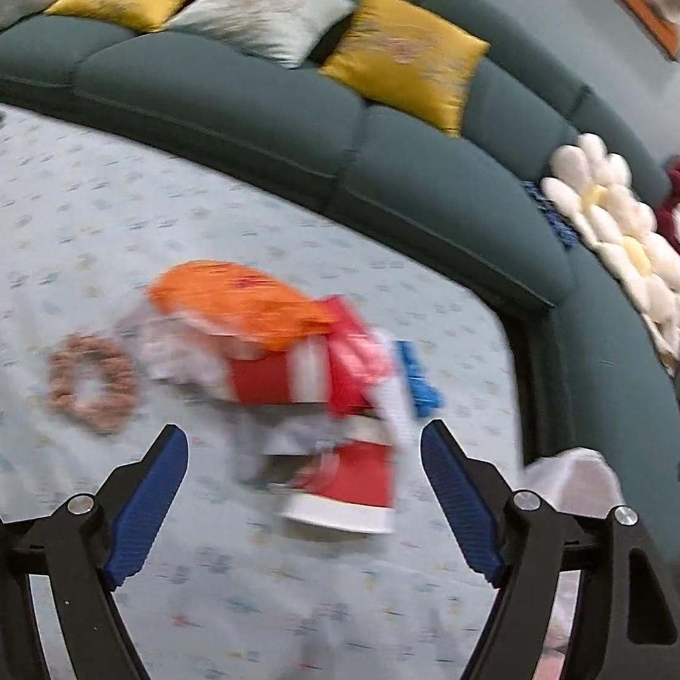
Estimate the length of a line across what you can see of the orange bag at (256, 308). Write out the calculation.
Physical span: about 13.8 cm
Endpoints: (156, 279), (329, 329)
Span in the image = sqrt((329 - 156)^2 + (329 - 279)^2) = 180 px
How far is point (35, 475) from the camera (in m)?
0.202
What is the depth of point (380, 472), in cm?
26.9
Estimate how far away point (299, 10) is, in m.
0.790
